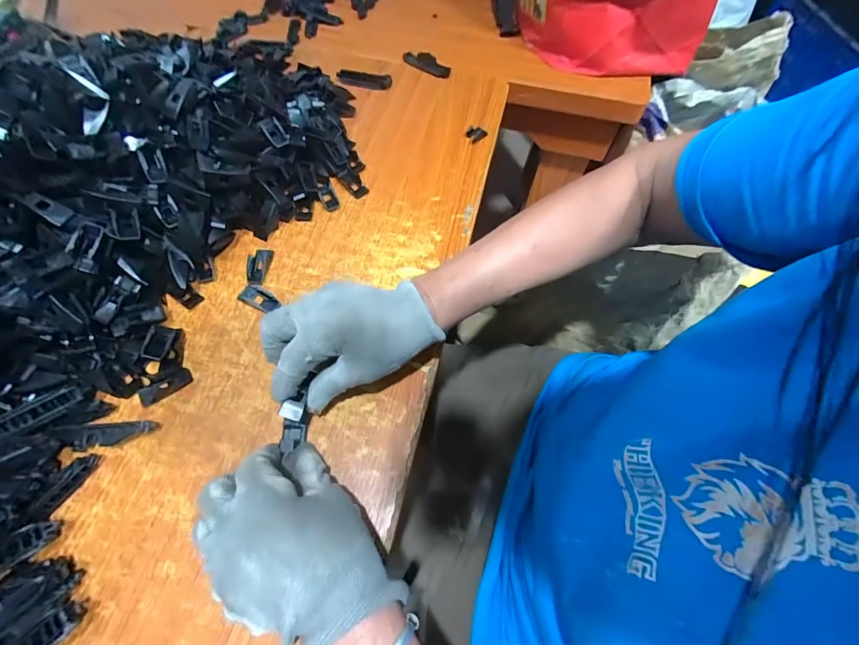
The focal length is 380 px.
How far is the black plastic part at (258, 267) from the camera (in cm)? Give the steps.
Edges: (263, 249), (253, 284)
Real span ≈ 3.7 cm
Span in the image = √((263 - 253)² + (284 - 249)²) = 36 px
Depth = focal length × real span / span in the image = 380 × 3.7 / 36 = 39.1 cm
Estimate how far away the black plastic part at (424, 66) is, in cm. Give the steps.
Edges: (403, 53), (450, 75)
Real span ≈ 7.4 cm
Span in the image = √((450 - 403)² + (75 - 53)²) = 52 px
Depth = focal length × real span / span in the image = 380 × 7.4 / 52 = 54.1 cm
